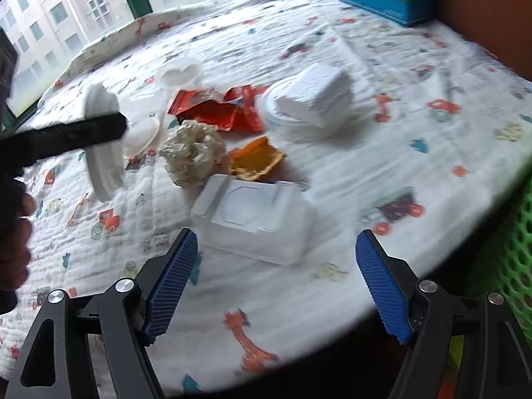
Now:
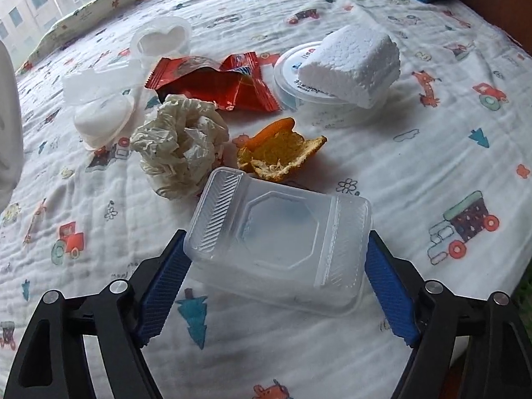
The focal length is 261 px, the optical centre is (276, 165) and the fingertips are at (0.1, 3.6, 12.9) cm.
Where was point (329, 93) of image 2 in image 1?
[297, 117]
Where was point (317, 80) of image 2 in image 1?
[287, 108]
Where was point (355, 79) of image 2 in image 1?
[310, 107]
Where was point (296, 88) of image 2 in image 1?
[273, 114]
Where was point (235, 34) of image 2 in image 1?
[238, 68]
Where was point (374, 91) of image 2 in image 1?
[324, 115]
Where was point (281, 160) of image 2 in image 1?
[257, 167]
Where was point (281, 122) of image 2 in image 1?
[258, 140]
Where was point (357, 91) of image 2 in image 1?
[312, 115]
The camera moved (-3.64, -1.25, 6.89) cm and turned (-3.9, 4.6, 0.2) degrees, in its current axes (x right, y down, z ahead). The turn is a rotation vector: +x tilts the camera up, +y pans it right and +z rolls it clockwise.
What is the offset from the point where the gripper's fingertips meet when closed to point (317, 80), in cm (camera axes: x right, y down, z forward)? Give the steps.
In image 1: (287, 108)
Lens distortion: small
With the camera's turn undone = (287, 108) rotated by (3.9, -4.6, -0.2) degrees = (266, 89)
Parallax in x = 266 - 317 = -51 px
Pixels from centre = 266 - 276 = -10 px
Depth = (focal length * move right - pixels from centre * move ahead) / parallax = (261 * (-3.64) - (-10) * 6.89) / (-51) = (-950.04 - (-68.9)) / (-51) = -881.14 / (-51) = 17.3 cm
Right of the camera ≈ 2.8 cm
Down from the camera ≈ -5.9 cm
Offset = (right, down, depth) - fingertips = (2.8, -5.9, 17.3) - (0.1, 3.6, 12.9) = (2.7, -9.5, 4.4) cm
Would the fingertips close on that exact spot? no
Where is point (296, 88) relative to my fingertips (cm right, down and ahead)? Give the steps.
In image 1: (273, 114)
Lens distortion: small
With the camera's turn undone = (273, 114) rotated by (3.9, -4.6, -0.2) degrees = (252, 95)
Parallax in x = 252 - 296 = -44 px
Pixels from centre = 252 - 276 = -24 px
Depth = (focal length * move right - pixels from centre * move ahead) / parallax = (261 * (-3.64) - (-24) * 6.89) / (-44) = (-950.04 - (-165.36)) / (-44) = -784.68 / (-44) = 17.8 cm
Right of the camera ≈ 1.4 cm
Down from the camera ≈ -5.4 cm
Offset = (right, down, depth) - fingertips = (1.4, -5.4, 17.8) - (0.1, 3.6, 12.9) = (1.3, -9.0, 4.9) cm
Would the fingertips close on that exact spot? no
